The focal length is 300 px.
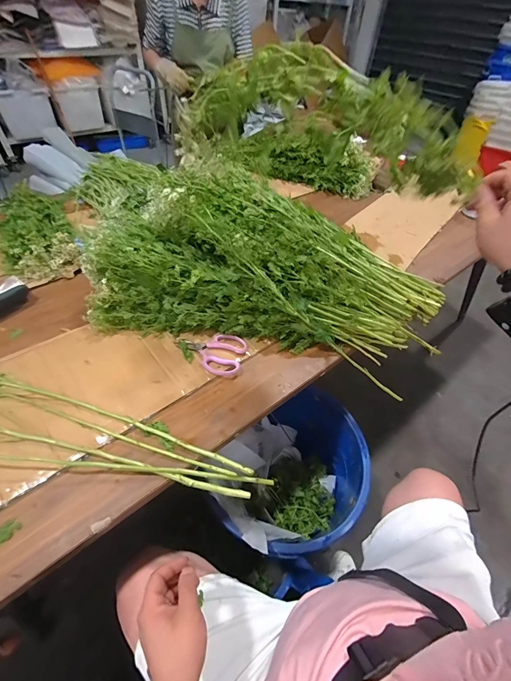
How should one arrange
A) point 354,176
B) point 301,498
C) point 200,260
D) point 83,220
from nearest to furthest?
point 200,260
point 301,498
point 83,220
point 354,176

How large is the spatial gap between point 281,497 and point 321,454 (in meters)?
0.246

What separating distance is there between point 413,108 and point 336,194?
1.039 m

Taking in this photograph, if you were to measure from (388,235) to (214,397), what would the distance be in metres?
0.987

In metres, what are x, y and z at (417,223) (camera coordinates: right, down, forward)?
(0.622, -0.447, 1.150)

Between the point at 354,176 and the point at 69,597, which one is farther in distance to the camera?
the point at 354,176

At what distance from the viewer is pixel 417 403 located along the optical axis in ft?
4.878

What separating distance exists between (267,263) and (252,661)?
0.717 m

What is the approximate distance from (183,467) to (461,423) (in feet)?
4.963

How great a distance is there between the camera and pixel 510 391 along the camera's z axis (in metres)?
1.613

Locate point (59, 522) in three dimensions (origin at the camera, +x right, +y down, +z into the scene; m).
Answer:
(-0.296, 0.274, 0.453)

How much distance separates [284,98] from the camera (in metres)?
0.416

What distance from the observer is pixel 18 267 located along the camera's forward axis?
78.6cm

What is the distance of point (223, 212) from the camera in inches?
30.54

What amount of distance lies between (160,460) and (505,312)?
57.3 cm

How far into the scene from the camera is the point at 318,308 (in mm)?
700

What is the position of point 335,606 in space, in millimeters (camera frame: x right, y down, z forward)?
(98, 325, 367)

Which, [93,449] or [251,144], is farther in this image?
[251,144]

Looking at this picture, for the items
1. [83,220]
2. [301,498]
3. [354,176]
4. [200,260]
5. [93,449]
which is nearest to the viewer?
[93,449]

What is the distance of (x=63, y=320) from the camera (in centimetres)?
73.2

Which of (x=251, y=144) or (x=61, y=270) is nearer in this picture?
(x=61, y=270)

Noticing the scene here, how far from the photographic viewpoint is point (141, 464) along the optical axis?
0.503m

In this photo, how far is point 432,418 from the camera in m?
1.470
